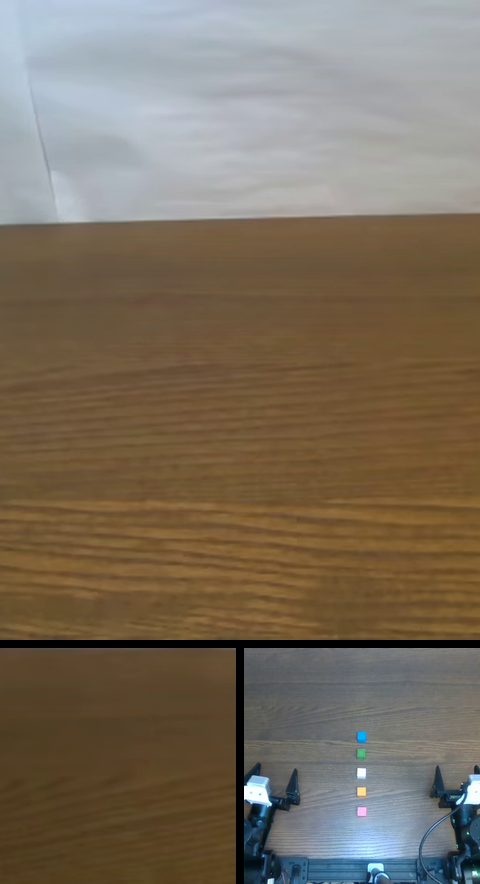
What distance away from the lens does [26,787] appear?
405 mm

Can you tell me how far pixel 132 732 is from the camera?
48.2cm

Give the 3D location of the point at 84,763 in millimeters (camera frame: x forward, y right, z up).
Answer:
(438, -28, 4)

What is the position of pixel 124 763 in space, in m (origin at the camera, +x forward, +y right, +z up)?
(0.442, 0.005, 0.004)

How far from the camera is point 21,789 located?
1.329 ft

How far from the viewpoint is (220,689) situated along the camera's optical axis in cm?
56.7

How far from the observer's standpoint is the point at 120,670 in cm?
58.8

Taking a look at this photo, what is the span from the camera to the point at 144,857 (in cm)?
35.5

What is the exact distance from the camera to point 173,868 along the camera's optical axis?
1.146ft

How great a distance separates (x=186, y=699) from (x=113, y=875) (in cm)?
25.8

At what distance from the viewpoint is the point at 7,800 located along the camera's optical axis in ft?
1.29

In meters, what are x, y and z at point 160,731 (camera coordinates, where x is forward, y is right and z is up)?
(0.488, 0.041, 0.034)

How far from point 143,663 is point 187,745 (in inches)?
6.97

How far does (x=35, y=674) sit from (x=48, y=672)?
1.4 cm

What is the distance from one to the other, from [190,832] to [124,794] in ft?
0.20

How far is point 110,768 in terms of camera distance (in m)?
0.43

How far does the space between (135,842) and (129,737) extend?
0.14 m
